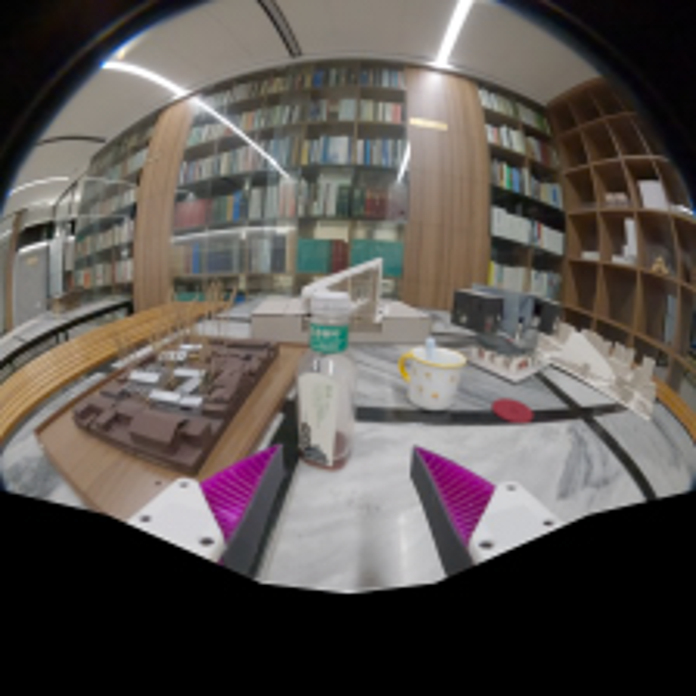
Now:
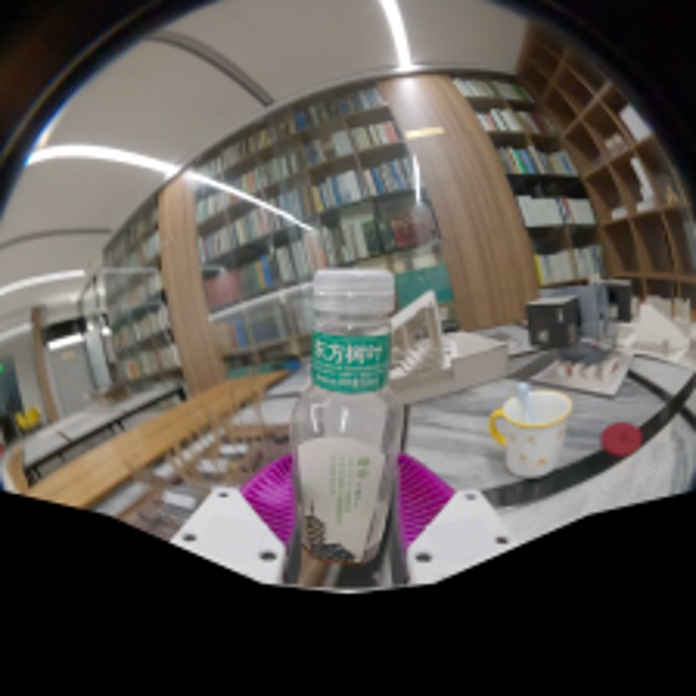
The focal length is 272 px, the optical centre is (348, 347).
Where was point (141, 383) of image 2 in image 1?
[92, 294]
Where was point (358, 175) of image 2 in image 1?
[351, 142]
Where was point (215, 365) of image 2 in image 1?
[165, 286]
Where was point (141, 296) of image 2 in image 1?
[112, 208]
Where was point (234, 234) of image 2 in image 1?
[217, 165]
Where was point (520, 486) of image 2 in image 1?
[416, 413]
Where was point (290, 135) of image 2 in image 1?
[303, 88]
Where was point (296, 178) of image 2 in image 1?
[293, 128]
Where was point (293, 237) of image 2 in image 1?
[271, 181]
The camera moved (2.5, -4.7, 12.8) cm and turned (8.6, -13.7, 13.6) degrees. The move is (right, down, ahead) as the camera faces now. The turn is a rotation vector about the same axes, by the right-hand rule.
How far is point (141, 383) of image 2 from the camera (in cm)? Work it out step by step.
Match in image 1: (92, 294)
Lens distortion: too large to triangulate
Depth by eye: about 318.0 cm
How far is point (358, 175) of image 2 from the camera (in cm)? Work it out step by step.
Match in image 1: (351, 142)
Lens distortion: too large to triangulate
Depth by eye: about 193.1 cm
